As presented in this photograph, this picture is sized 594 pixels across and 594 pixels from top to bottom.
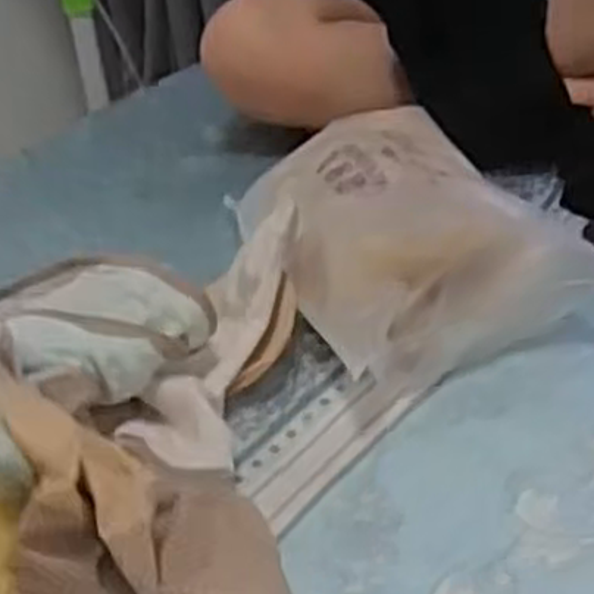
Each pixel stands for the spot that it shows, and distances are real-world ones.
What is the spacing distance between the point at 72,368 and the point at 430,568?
0.232m

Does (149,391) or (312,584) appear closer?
(312,584)

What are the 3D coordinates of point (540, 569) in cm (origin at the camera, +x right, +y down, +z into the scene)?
(12.7, 14.3, 56.9)

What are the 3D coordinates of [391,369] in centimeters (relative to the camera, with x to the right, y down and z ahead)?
(6.1, 4.7, 71.5)

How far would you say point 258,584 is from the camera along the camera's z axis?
22.25 inches

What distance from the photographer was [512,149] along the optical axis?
1008mm

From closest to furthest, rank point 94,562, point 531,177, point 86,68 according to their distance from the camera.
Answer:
point 94,562
point 531,177
point 86,68

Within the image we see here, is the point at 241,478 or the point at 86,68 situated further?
the point at 86,68

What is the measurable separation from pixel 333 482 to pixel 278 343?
0.390 ft

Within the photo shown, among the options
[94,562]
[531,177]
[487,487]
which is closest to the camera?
[94,562]

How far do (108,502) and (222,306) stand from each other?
23.4 centimetres

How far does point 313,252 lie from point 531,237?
0.154 metres

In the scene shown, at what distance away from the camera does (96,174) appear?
3.765 ft

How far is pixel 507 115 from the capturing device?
39.86 inches

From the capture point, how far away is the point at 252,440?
2.285 ft

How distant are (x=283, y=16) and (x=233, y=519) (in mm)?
620

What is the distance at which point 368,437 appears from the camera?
0.690 metres

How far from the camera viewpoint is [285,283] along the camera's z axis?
0.755m

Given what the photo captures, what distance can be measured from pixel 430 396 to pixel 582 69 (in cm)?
56.8

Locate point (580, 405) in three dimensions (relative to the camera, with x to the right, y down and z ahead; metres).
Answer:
(0.177, 0.068, 0.683)

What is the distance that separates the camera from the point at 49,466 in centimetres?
54.0

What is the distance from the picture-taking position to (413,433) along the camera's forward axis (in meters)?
0.683
